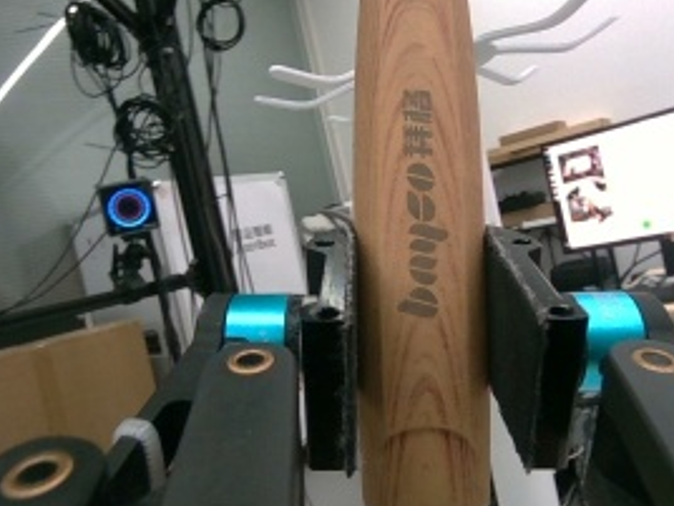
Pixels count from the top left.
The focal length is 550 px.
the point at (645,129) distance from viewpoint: 1.44 m
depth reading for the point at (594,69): 2.34 m
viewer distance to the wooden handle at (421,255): 0.09 m
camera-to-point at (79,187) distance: 2.55 m
